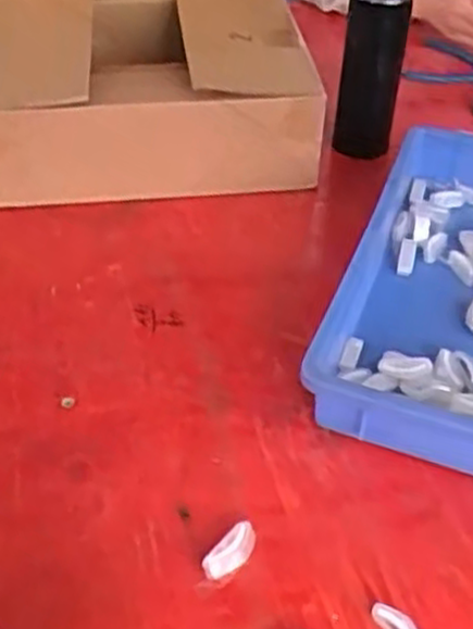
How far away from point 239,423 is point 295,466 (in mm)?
52

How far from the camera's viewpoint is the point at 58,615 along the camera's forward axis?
1.580 ft

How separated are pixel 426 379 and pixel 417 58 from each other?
1.993ft

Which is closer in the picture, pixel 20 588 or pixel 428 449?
pixel 20 588

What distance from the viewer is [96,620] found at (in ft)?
1.565

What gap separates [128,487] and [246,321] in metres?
0.177

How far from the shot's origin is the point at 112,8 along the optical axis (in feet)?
2.874

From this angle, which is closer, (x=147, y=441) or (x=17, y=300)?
(x=147, y=441)

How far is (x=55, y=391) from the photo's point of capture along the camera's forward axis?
605 mm

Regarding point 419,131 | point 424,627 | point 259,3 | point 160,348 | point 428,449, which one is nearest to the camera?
point 424,627

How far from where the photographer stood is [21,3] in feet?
2.749

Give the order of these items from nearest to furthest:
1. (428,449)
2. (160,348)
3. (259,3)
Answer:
(428,449)
(160,348)
(259,3)

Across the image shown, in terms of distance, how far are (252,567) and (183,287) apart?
261mm

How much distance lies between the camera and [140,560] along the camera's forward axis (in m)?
0.504

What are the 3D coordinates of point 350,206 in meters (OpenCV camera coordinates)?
(0.110, -0.104, 0.769)

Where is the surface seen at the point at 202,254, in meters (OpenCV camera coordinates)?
(-0.031, -0.054, 0.717)

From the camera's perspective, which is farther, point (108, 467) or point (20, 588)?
point (108, 467)

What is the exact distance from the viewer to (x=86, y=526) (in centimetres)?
52.0

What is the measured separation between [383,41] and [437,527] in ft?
1.583

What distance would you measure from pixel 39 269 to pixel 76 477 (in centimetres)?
23.1

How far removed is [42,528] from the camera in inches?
20.40

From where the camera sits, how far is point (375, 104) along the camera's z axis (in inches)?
34.68

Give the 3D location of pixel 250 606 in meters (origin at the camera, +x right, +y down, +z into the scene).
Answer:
(0.008, 0.175, 0.485)
